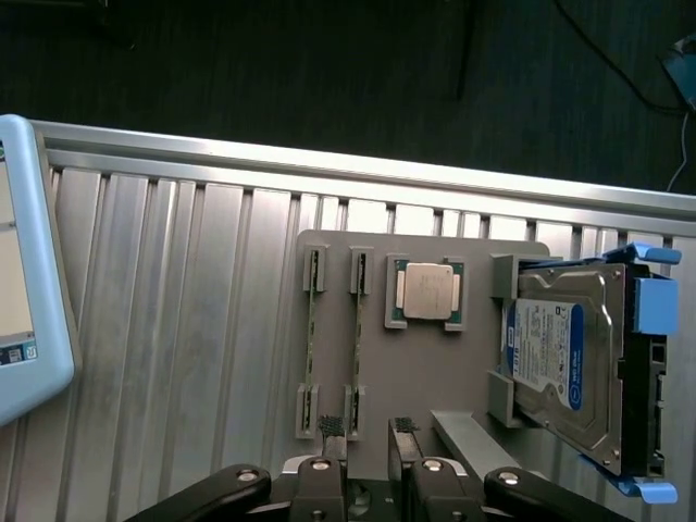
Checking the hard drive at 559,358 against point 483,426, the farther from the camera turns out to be point 483,426.
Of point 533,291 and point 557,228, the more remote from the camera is point 557,228.
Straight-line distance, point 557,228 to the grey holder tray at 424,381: 0.17 m.
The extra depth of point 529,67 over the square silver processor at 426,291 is 0.92 m.
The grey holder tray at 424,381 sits 0.34 m from the camera.
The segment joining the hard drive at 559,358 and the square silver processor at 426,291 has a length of 0.11 m.
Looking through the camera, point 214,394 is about 0.35 m away.
